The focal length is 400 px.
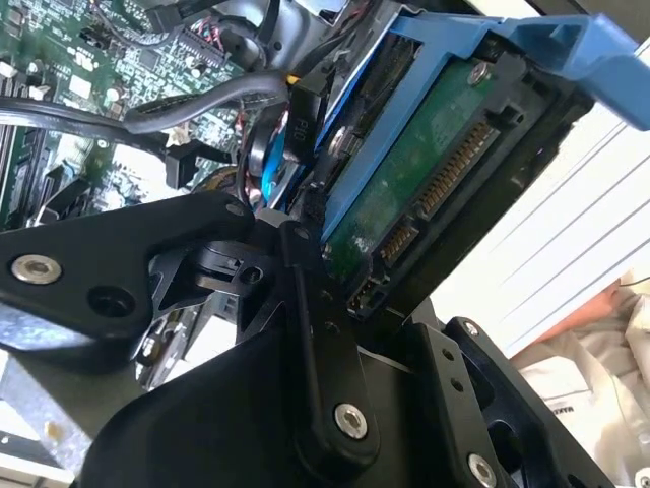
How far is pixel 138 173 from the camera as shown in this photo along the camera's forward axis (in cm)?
32.2

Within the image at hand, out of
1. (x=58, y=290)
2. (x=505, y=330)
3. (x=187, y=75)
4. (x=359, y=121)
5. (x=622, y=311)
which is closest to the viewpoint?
(x=58, y=290)

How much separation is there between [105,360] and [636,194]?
43.1 cm

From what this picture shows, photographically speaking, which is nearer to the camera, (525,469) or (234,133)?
(525,469)

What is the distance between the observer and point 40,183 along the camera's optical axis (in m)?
0.320

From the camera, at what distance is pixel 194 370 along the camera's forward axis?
6.8 cm

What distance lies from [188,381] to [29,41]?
0.316 m

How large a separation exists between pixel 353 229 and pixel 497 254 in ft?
1.037

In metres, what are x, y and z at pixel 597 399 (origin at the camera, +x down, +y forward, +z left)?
(0.227, 0.580, -0.400)

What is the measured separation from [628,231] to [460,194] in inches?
15.15

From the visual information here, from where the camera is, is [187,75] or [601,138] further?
[601,138]

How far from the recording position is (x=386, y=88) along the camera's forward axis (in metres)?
0.137

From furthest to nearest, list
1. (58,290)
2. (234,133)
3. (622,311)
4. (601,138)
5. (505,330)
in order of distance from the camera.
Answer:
(622,311) → (505,330) → (601,138) → (234,133) → (58,290)

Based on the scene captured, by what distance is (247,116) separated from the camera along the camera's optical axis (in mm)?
297

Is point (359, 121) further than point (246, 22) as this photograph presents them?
No

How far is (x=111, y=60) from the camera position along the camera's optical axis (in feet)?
0.913

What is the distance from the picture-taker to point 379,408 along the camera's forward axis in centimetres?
7.8

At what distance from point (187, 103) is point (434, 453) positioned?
0.364 ft

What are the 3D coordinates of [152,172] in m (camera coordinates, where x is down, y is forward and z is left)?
(-0.057, 0.320, 0.137)

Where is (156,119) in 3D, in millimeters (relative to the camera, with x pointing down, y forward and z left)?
(-38, 124, 52)

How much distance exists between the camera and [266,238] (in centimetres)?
11.0

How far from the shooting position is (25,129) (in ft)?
0.944

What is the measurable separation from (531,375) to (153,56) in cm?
67.7
